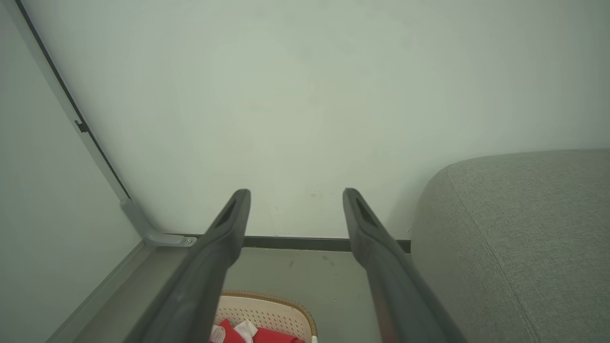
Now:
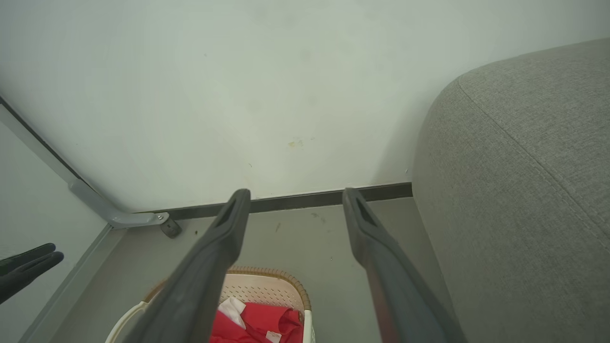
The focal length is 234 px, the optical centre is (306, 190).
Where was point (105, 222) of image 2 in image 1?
[140, 238]
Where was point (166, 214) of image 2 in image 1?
[194, 239]
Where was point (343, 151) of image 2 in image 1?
hidden
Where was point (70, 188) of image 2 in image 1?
[121, 206]
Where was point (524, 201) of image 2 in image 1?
[476, 268]
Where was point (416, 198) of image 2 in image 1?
[413, 255]
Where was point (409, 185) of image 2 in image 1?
[408, 242]
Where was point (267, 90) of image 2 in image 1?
[301, 154]
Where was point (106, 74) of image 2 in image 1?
[179, 125]
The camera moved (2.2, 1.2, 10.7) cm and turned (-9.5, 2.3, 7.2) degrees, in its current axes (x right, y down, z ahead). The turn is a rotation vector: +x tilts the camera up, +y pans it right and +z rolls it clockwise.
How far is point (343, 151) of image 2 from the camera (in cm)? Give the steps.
In image 1: hidden, so can't triangulate
Depth ≈ 51.9 cm
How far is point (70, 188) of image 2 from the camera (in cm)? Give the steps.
In image 1: (121, 206)
Lens distortion: too large to triangulate
Depth ≈ 61.8 cm
